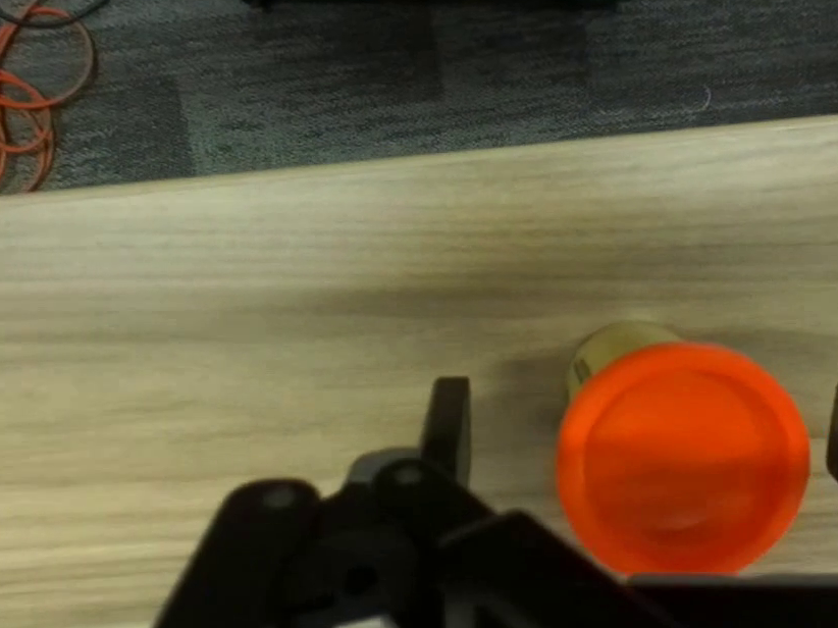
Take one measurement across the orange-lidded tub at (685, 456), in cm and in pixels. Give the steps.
True size: about 5.1 cm
Edges: (559, 435), (808, 476)
Size in the image = sqrt((808 - 559)^2 + (476 - 435)^2) = 252 px
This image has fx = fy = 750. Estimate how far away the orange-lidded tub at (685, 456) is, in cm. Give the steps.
Distance from the camera = focal length * true size / size in the image = 750 * 5.1 / 252 = 15.2 cm
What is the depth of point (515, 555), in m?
0.091
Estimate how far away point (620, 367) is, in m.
0.148
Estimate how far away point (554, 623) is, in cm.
8.0
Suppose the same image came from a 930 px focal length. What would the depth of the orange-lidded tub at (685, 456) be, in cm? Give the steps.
Distance from the camera = focal length * true size / size in the image = 930 * 5.1 / 252 = 18.8 cm
